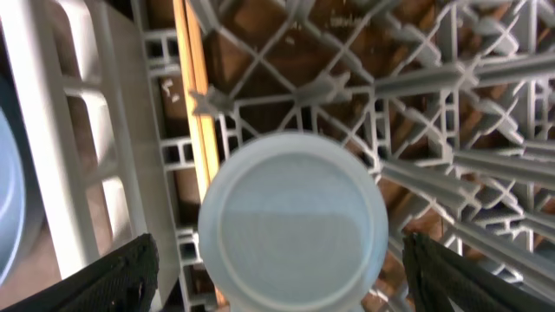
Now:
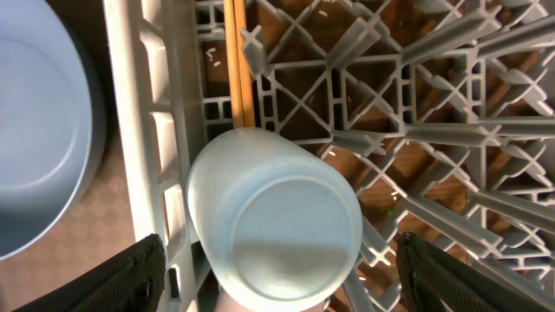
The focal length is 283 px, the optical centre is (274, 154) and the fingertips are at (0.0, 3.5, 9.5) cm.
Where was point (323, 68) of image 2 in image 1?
[291, 102]
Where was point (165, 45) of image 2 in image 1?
[106, 99]
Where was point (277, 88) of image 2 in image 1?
[242, 127]
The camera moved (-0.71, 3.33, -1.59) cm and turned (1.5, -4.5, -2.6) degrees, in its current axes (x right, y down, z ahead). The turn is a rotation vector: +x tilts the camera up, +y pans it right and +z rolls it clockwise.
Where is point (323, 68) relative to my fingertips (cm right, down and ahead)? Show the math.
Same point in image 1: (291, 102)
Lens distortion: small
Without the rotation = (291, 102) rotated by (-1.5, 4.5, 2.6) degrees = (316, 111)
Parallax in y = 111 − 68 = 43 px
Pixels from centre = 111 − 154 = -43 px
Depth = (focal length × move down − pixels from centre × move ahead) ÷ parallax = (283 × 3.33 − (-43) × (-1.59)) ÷ 43 = (942.39 − 68.37) ÷ 43 = 874.02 ÷ 43 = 20.3 cm
Right of the camera = (x − centre x) × depth ÷ focal length = (323 − 274) × 20.3 ÷ 283 = 3.5 cm
Down from the camera = (y − centre y) × depth ÷ focal length = (68 − 154) × 20.3 ÷ 283 = -6.2 cm
Offset = (right, down, depth) − fingertips = (3.5, -6.2, 20.3) − (0.0, 3.5, 9.5) = (3.5, -9.7, 10.8) cm
Between the fingers? no
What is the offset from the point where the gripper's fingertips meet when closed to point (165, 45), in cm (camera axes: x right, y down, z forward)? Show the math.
Same point in image 1: (106, 99)
Lens distortion: small
Without the rotation = (106, 99) rotated by (-1.5, 4.5, 2.6) degrees = (138, 102)
Parallax in y = 102 − 45 = 57 px
Pixels from centre = 102 − 154 = -52 px
Depth = (focal length × move down − pixels from centre × move ahead) ÷ parallax = (283 × 3.33 − (-52) × (-1.59)) ÷ 57 = (942.39 − 82.68) ÷ 57 = 859.71 ÷ 57 = 15.1 cm
Right of the camera = (x − centre x) × depth ÷ focal length = (165 − 274) × 15.1 ÷ 283 = -5.8 cm
Down from the camera = (y − centre y) × depth ÷ focal length = (45 − 154) × 15.1 ÷ 283 = -5.8 cm
Offset = (right, down, depth) − fingertips = (-5.8, -5.8, 15.1) − (0.0, 3.5, 9.5) = (-5.8, -9.3, 5.6) cm
Between the fingers? no
